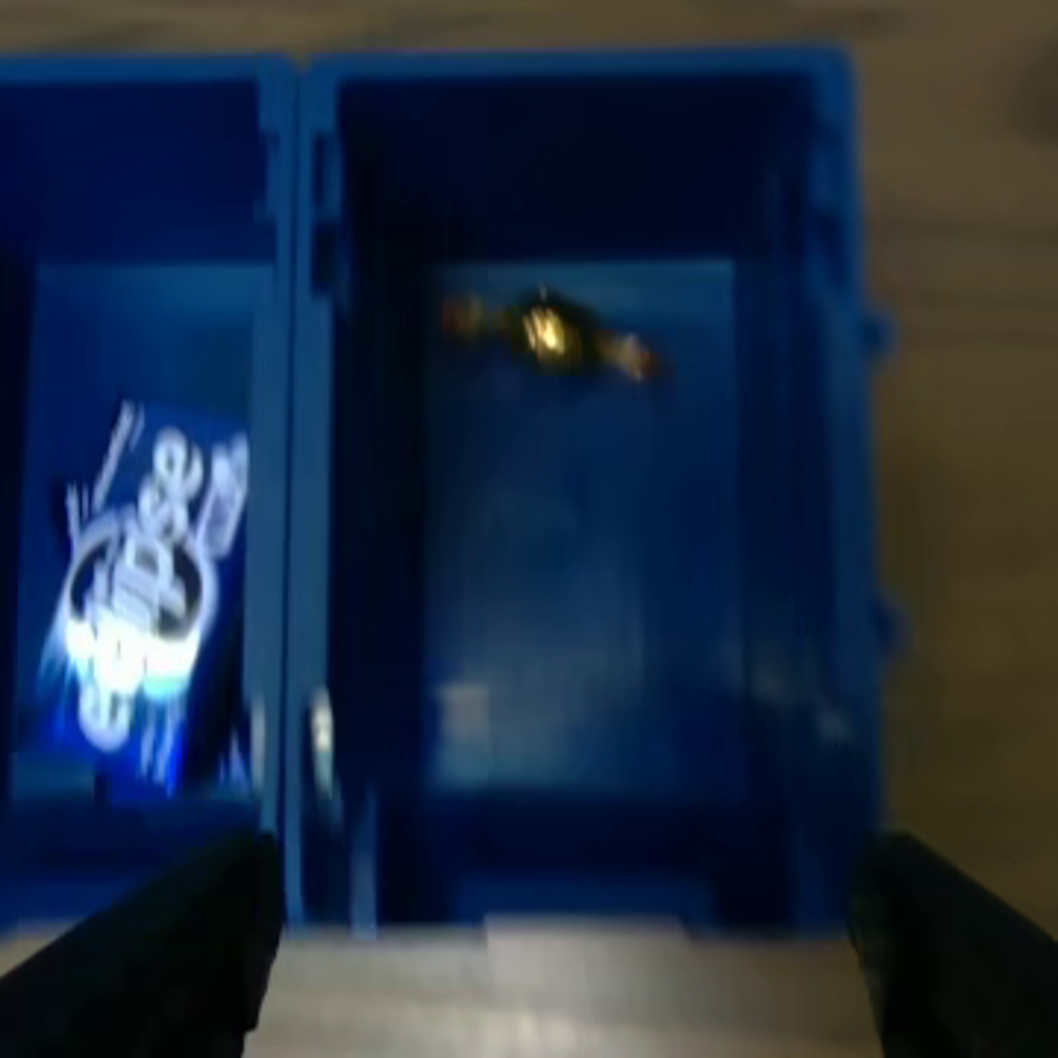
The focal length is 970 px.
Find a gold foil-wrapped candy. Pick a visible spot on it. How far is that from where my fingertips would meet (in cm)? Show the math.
Where the fingertips would meet: at (579, 834), depth ≈ 9.9 cm
Gold foil-wrapped candy: at (545, 327), depth ≈ 24.8 cm
Ahead = object depth - fingertip depth = 24.8 - 9.9 = 14.9 cm
Right of the fingertips ≈ -0.8 cm
Down from the fingertips ≈ -8.5 cm
Straight-line distance = √(ahead² + right² + down²) = √(14.9² + (-0.8)² + (-8.5)²) = 17.2 cm
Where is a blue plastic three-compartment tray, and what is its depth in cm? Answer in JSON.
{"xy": [545, 671], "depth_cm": 24.1}
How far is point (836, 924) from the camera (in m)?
0.08
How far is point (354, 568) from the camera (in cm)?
18.0
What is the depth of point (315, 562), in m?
0.16
